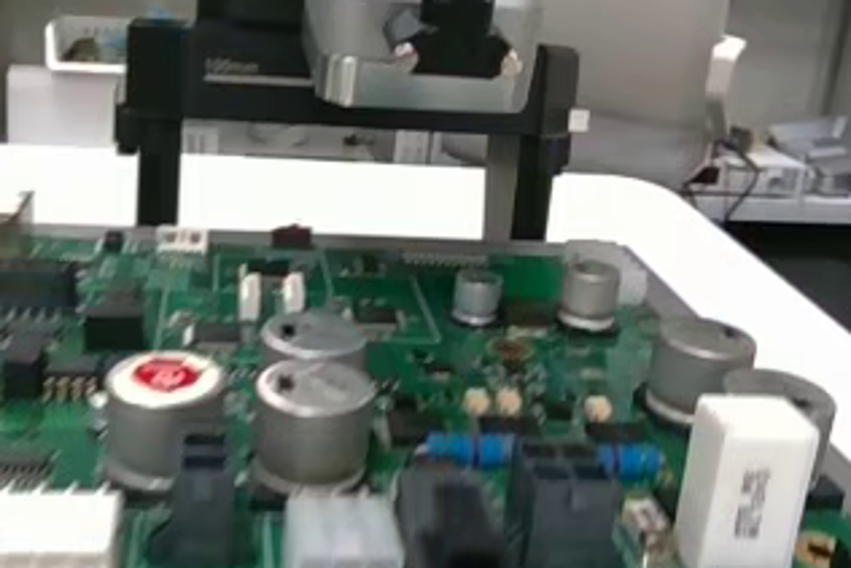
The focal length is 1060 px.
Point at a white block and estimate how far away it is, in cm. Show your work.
Pixel: (744, 493)
Edges: (685, 482), (804, 503)
Size in pixels = √((804 − 685)² + (503 − 482)²) = 121 px
Real size ≈ 1.7 cm
Depth = focal length × real size / size in pixels = 1060 × 1.7 / 121 = 14.9 cm
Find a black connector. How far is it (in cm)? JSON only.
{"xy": [453, 539], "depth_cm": 13.8}
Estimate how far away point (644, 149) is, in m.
2.158
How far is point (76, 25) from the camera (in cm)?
263.2
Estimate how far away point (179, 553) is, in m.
0.147
